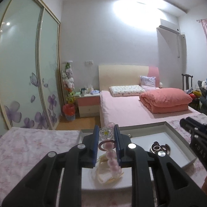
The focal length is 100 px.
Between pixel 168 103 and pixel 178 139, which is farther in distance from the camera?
pixel 168 103

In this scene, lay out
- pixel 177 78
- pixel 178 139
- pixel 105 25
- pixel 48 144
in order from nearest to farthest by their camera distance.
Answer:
pixel 178 139 → pixel 48 144 → pixel 105 25 → pixel 177 78

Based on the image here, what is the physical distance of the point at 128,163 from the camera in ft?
0.206

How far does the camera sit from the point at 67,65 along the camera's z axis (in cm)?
180.0

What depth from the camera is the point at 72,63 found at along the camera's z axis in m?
1.951

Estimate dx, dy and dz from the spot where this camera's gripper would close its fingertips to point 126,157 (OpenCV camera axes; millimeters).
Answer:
(14, 7, -63)

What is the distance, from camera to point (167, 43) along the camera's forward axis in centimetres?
187.1

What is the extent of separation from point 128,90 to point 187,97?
1.069 metres

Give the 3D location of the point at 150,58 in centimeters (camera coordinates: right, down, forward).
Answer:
(113.0, -109.4, 200.5)

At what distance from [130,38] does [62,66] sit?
1.672 metres

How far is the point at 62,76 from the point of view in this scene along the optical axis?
1.844 m

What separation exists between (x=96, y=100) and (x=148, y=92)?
0.980 metres

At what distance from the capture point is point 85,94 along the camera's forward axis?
191.5cm

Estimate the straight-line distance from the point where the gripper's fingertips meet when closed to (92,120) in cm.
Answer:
177.2

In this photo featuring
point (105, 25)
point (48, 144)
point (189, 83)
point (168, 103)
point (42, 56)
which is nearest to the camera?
point (48, 144)

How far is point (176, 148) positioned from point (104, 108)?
1.146 metres

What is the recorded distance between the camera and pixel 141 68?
6.600ft

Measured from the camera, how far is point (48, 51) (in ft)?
4.494

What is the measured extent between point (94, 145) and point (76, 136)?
279 mm

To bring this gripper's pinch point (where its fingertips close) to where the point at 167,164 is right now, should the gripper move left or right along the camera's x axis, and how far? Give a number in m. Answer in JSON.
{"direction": "right", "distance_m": 0.043}

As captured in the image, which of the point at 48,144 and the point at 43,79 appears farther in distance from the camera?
the point at 43,79

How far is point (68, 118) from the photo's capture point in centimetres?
184.9

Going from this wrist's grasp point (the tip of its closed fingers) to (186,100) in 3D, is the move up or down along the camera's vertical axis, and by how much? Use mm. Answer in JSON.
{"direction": "up", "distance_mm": 80}

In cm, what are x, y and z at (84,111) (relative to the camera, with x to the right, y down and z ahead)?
(-38.5, 15.9, 195.5)

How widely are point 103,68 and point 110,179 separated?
203.4cm

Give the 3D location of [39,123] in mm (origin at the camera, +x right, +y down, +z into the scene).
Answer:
(-915, 279, 1146)

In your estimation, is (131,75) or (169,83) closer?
(131,75)
